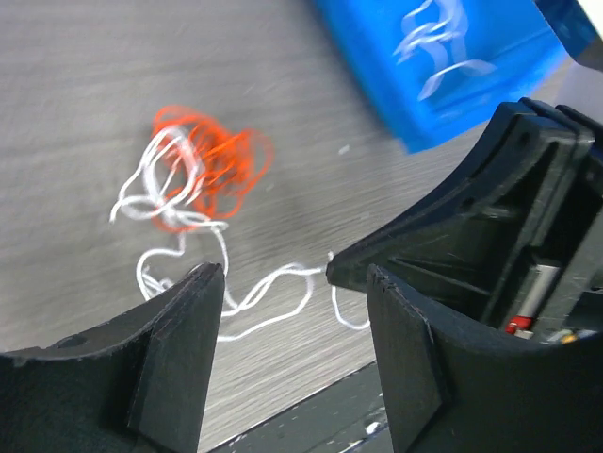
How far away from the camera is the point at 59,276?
226 mm

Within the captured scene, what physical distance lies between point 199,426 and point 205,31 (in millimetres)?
266

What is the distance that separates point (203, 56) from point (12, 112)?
0.128 m

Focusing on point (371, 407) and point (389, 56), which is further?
point (371, 407)

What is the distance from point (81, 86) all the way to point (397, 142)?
0.862 feet

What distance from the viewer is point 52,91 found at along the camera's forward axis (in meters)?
0.228

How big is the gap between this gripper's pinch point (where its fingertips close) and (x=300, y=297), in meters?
0.156

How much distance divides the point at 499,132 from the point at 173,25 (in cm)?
23.2

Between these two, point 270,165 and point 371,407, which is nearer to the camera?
point 270,165

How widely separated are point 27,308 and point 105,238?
58 millimetres

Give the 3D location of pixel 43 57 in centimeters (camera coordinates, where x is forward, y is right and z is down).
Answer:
(22.7, -16.0, -10.6)

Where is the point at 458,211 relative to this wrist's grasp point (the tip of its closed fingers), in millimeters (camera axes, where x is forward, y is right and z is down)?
(11, 71, -25)

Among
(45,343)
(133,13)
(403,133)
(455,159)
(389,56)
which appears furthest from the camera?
(455,159)

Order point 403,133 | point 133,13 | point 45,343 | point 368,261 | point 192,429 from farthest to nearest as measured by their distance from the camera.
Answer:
point 403,133 > point 133,13 > point 45,343 > point 368,261 > point 192,429

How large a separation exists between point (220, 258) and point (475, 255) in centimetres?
17.3

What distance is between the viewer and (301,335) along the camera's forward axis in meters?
0.300

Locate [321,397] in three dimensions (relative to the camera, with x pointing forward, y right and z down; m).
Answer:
(0.306, 0.016, 0.140)

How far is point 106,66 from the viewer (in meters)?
0.242

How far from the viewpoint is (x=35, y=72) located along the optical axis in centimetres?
22.4

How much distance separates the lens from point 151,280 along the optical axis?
250 millimetres

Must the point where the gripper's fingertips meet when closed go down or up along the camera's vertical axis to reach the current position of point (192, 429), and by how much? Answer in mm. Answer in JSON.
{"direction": "down", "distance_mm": 41}

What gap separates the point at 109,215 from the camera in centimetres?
24.0

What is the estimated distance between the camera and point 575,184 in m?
0.139

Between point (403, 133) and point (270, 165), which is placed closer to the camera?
point (270, 165)

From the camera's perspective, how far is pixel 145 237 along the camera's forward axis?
0.818 ft

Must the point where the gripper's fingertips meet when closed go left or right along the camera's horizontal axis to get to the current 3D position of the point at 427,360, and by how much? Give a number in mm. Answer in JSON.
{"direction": "right", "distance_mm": 31}

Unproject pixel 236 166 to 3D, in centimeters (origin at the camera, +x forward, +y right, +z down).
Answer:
(28.1, -5.0, -4.7)
